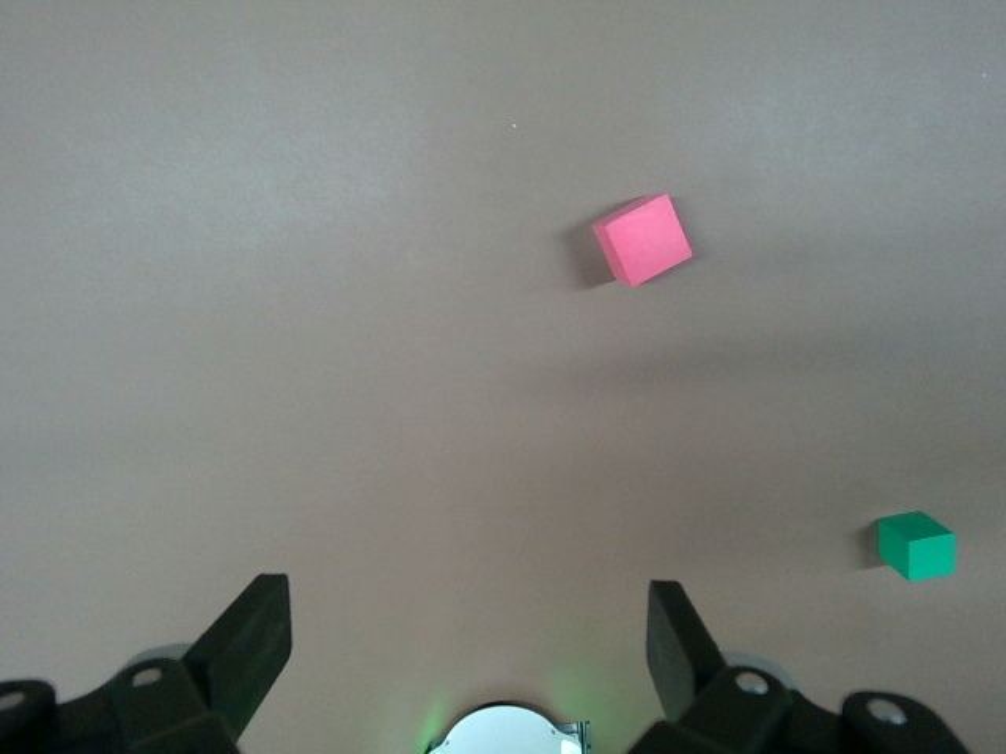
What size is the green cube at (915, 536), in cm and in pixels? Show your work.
True size ≈ 7.1 cm
Edge pixels: (914, 512), (919, 578)
Size in pixels = sqrt((919 - 914)^2 + (578 - 512)^2) = 66 px
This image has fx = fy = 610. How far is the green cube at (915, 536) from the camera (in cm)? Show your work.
Distance from the camera = focal length * true size / size in pixels = 610 * 7.1 / 66 = 65.6 cm
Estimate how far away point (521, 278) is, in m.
0.586
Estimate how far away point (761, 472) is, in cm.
65.3
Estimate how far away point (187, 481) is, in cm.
62.7
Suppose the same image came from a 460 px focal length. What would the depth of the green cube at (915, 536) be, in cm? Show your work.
Distance from the camera = focal length * true size / size in pixels = 460 * 7.1 / 66 = 49.5 cm
